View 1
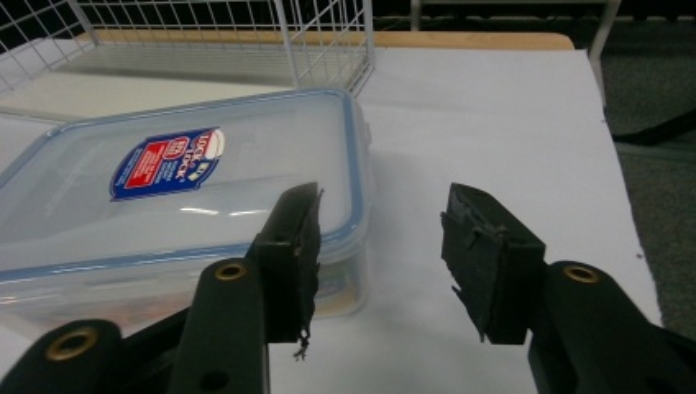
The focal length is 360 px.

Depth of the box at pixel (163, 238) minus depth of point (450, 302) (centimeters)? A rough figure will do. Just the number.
-3
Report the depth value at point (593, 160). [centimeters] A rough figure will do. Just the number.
24
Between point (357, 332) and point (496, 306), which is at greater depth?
point (357, 332)
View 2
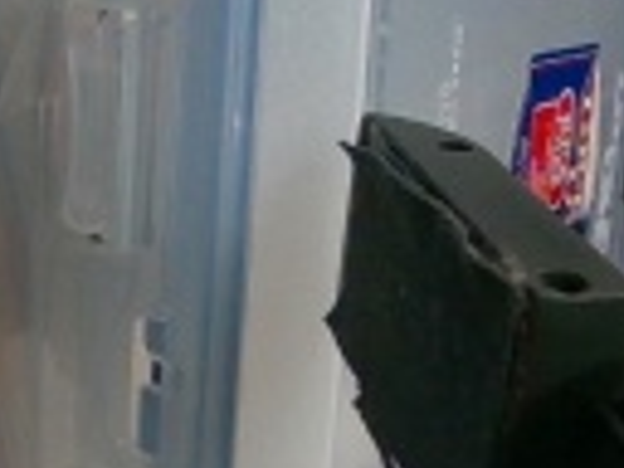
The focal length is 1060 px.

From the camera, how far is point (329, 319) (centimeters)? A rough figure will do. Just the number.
12
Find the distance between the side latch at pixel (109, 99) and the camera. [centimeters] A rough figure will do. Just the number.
10
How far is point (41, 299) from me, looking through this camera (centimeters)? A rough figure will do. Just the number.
11
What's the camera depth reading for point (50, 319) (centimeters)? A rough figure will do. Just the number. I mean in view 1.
17
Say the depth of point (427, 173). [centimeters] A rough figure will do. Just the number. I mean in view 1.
25
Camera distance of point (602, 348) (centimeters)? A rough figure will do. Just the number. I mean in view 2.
8
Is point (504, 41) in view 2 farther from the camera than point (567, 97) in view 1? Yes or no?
no
